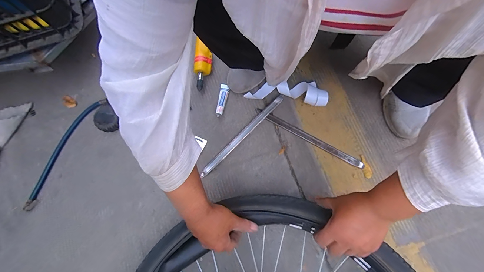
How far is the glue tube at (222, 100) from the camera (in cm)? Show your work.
Edges: (225, 84), (219, 117)
Actual size ≈ 9.1 cm
Size in the image = sqrt((225 - 219)^2 + (117 - 84)^2) = 34 px
Focal length ≈ 220 px
Depth = focal length * actual size / size in the image = 220 * 9.1 / 34 = 58.9 cm
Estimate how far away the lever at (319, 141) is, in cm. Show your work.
Edges: (267, 116), (364, 167)
Actual size ≈ 27.1 cm
Size in the image = sqrt((364 - 267)^2 + (167 - 116)^2) = 110 px
Depth = focal length * actual size / size in the image = 220 * 27.1 / 110 = 54.2 cm
